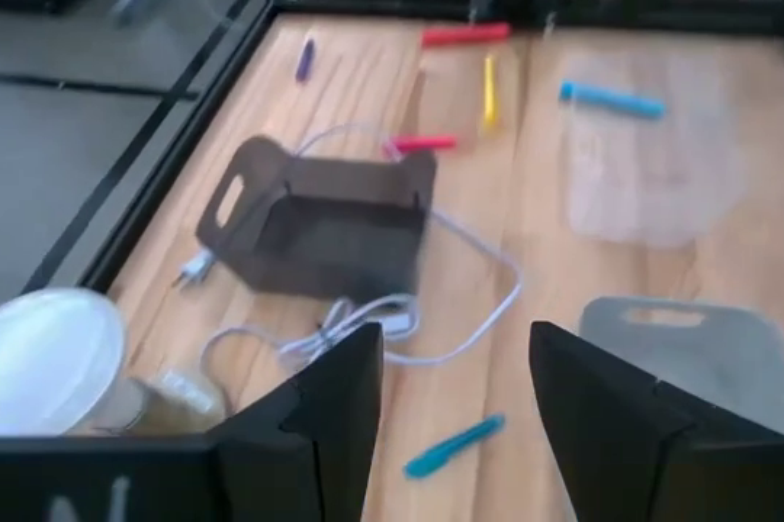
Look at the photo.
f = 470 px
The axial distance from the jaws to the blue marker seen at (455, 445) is 20.1 centimetres.
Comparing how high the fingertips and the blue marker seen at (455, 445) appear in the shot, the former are higher.
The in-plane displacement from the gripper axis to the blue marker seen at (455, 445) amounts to 1.9 centimetres to the right and 20.3 centimetres down.
